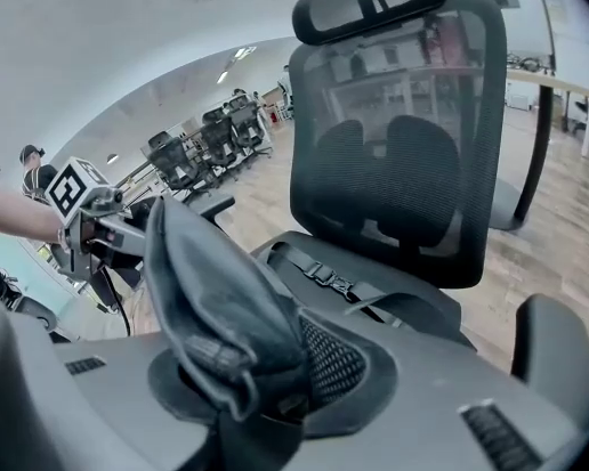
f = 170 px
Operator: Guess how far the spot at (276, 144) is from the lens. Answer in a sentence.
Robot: The spot at (276, 144) lies at roughly 3270 mm from the camera.
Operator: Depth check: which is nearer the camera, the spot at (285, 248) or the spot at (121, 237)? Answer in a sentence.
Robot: In the comparison between the spot at (285, 248) and the spot at (121, 237), the closer to the camera is the spot at (121, 237).
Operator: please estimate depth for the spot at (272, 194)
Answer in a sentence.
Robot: The spot at (272, 194) has a depth from the camera of 1729 mm.
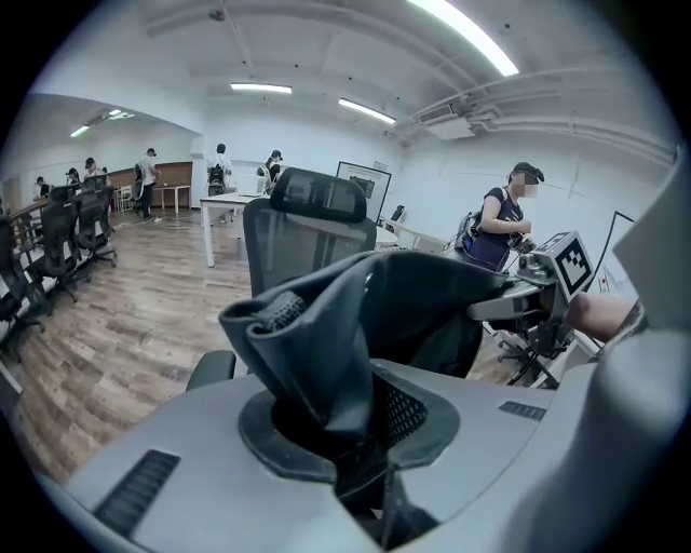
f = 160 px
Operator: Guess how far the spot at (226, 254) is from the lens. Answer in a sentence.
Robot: The spot at (226, 254) lies at roughly 1906 mm from the camera.
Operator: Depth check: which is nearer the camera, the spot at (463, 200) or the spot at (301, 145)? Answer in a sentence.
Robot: In the comparison between the spot at (463, 200) and the spot at (301, 145), the closer to the camera is the spot at (463, 200).
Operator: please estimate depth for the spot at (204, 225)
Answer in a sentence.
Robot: The spot at (204, 225) has a depth from the camera of 1338 mm.
